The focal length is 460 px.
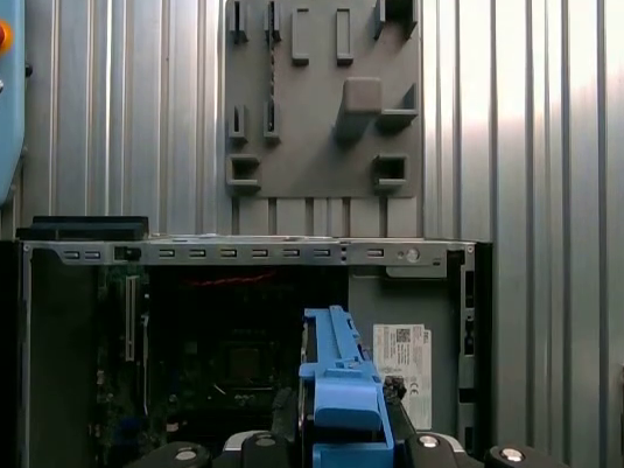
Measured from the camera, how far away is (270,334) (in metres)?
0.48

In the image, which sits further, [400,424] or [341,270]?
[341,270]

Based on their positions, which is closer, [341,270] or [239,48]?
[341,270]

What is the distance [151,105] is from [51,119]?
11.0cm

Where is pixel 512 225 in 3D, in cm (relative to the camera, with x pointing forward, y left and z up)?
(49.7, -21.6, 0.9)

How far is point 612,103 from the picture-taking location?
0.50m

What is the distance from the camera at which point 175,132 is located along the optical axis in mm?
496

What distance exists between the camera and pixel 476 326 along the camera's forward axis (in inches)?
13.01

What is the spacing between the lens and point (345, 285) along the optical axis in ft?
1.13

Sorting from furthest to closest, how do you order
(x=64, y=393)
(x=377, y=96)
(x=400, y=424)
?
1. (x=64, y=393)
2. (x=377, y=96)
3. (x=400, y=424)

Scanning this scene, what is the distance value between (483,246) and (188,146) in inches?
12.70

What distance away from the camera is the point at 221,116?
19.50 inches

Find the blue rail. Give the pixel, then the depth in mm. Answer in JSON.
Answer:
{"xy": [343, 398], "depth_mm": 121}

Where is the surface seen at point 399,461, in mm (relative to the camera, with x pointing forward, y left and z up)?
(119, -22, -58)

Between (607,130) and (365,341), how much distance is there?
0.38 m

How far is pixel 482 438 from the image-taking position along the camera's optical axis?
1.086 feet

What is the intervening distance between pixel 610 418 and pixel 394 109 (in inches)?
15.94

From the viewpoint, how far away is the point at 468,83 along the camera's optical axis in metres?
0.50
